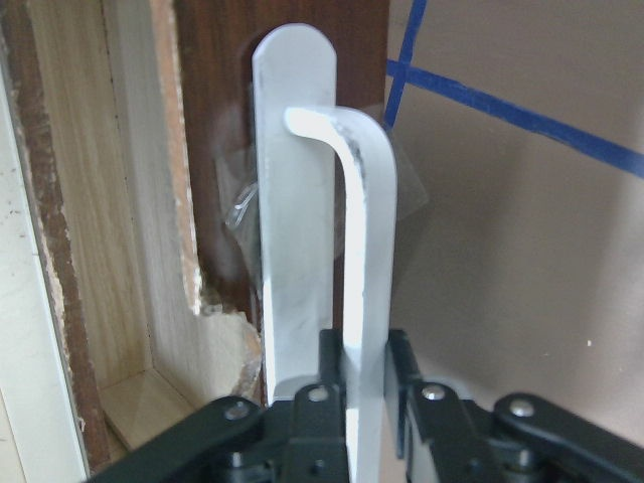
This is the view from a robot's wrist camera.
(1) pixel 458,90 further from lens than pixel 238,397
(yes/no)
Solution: yes
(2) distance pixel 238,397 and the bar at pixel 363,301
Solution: 0.040 m
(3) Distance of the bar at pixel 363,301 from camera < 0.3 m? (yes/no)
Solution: yes
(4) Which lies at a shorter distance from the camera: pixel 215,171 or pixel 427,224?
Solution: pixel 215,171
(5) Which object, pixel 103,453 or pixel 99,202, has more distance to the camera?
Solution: pixel 99,202
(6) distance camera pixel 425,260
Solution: 0.316 m
